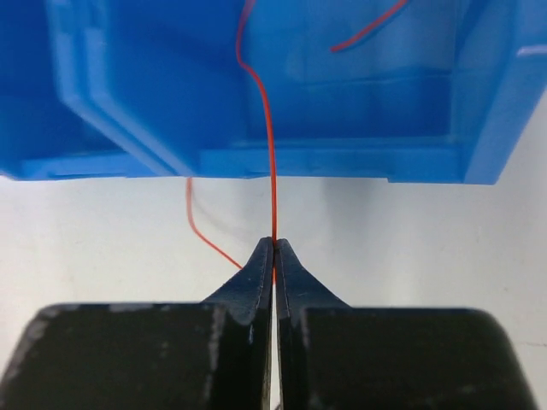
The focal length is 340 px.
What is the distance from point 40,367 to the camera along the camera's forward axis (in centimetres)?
3.1

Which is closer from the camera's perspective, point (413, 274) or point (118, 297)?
point (413, 274)

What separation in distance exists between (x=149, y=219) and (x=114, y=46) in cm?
16.6

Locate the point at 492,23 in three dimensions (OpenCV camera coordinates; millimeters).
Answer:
(65, -56, 100)

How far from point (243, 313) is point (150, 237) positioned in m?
0.227

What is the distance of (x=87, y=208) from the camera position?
0.981 feet

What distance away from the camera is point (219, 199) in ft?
0.802

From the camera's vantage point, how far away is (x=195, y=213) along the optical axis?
254 millimetres

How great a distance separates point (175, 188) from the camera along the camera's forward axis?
258 mm

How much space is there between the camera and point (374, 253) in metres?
0.208

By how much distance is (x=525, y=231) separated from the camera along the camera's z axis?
0.576 feet

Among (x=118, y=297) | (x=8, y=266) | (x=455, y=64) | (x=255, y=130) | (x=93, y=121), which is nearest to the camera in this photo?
(x=93, y=121)

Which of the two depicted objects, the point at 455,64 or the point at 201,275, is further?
the point at 201,275

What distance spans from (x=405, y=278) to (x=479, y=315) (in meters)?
0.181

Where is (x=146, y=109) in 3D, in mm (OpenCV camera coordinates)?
(-58, -43, 146)

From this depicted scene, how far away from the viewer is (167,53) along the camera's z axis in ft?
0.513

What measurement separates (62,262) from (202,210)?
0.178 meters

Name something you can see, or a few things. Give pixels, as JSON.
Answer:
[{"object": "red cable", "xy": [273, 171]}]
